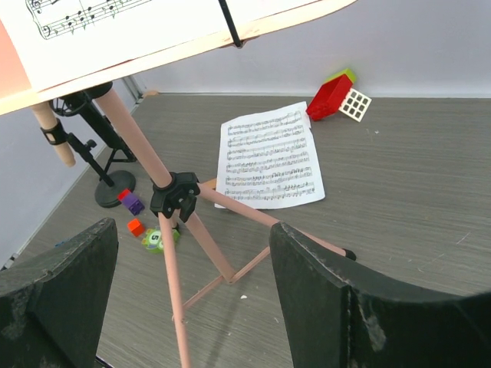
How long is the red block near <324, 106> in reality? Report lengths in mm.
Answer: 116 mm
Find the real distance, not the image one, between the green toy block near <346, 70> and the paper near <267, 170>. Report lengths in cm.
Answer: 29 cm
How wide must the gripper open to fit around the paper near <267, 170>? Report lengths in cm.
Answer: 21 cm
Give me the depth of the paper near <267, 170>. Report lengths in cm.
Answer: 70 cm
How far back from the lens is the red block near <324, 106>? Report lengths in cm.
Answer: 70 cm
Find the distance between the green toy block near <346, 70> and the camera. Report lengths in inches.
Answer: 29 in
